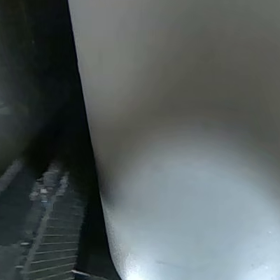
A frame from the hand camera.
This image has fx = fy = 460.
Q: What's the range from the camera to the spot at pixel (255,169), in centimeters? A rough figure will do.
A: Approximately 7 centimeters.
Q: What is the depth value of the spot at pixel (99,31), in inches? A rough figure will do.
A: Its depth is about 3 inches.
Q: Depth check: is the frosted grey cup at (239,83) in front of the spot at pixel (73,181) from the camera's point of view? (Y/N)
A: Y.
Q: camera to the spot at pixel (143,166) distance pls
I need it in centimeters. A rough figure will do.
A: Roughly 8 centimeters from the viewpoint.
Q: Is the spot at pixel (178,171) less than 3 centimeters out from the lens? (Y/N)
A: N.
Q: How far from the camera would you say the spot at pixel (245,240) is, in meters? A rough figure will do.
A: Approximately 0.09 meters.
